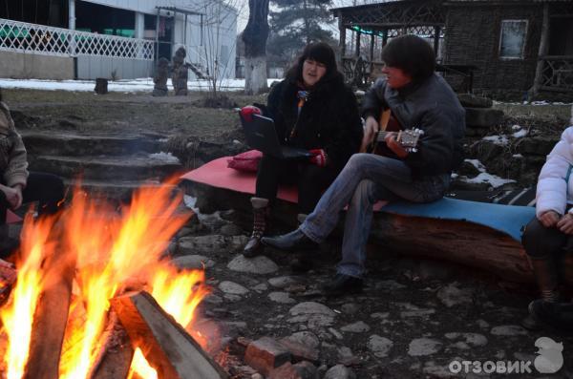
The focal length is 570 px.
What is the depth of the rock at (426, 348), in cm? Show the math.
Edges: (408, 347), (441, 347)
Actual size ≈ 17.7 cm
Size in pixels = 441 - 408 = 33 px
Distance from the camera = focal length * actual size / size in pixels = 570 * 17.7 / 33 = 305.7 cm
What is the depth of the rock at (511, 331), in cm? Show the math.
Edges: (490, 331), (526, 331)
Actual size ≈ 20.5 cm
Size in pixels = 526 - 490 = 36 px
Distance from the camera = focal length * actual size / size in pixels = 570 * 20.5 / 36 = 324.6 cm
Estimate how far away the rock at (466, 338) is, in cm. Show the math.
Edges: (444, 336), (487, 341)
Actual size ≈ 23.8 cm
Size in pixels = sqrt((487 - 444)^2 + (341 - 336)^2) = 43 px
Distance from the camera = focal length * actual size / size in pixels = 570 * 23.8 / 43 = 315.5 cm
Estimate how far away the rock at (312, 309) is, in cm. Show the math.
Edges: (289, 312), (335, 313)
Actual size ≈ 28.6 cm
Size in pixels = sqrt((335 - 289)^2 + (313 - 312)^2) = 46 px
Distance from the camera = focal length * actual size / size in pixels = 570 * 28.6 / 46 = 354.4 cm
